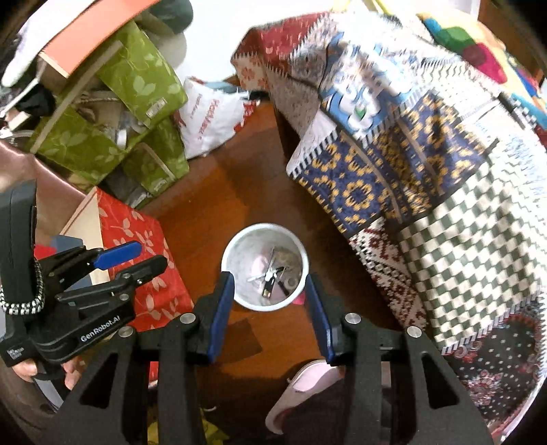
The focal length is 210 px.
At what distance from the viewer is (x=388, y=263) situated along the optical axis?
0.266 m

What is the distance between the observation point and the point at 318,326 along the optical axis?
0.275ft

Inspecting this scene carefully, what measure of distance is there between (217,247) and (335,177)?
50.2 cm

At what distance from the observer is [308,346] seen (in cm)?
53.1

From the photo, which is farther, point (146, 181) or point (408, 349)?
point (146, 181)

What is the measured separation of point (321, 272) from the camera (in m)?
0.589

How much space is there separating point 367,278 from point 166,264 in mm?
550

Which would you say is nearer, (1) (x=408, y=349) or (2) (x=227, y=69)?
(1) (x=408, y=349)

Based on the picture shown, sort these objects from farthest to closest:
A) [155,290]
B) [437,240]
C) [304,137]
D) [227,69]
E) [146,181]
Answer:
1. [227,69]
2. [146,181]
3. [155,290]
4. [304,137]
5. [437,240]

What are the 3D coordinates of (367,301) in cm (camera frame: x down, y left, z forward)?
(21.7, -29.1, 53.4)

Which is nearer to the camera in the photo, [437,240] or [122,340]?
[122,340]

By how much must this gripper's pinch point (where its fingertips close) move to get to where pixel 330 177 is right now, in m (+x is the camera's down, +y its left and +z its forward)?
(-0.103, -0.086, 0.147)

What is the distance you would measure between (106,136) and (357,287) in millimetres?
812

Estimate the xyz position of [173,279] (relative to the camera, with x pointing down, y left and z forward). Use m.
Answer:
(0.168, 0.298, 0.607)

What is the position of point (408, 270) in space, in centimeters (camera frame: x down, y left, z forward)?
(5.8, -18.7, 23.0)

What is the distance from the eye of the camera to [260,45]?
28.9cm

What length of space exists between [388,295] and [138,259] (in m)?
0.570

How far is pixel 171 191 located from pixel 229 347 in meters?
0.629

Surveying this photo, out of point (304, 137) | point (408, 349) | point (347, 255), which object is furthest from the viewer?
point (347, 255)

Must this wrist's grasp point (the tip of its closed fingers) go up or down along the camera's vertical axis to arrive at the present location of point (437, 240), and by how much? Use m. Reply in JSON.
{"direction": "up", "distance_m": 0.021}

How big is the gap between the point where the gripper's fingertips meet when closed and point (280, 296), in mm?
470

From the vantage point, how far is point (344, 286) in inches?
22.15

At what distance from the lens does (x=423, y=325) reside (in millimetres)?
213

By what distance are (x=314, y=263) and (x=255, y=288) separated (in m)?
0.187

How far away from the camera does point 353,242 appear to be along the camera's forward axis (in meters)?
0.295

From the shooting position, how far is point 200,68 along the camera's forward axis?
0.747 metres

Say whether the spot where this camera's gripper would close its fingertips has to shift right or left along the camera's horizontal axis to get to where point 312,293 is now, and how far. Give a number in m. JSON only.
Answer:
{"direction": "right", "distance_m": 0.021}
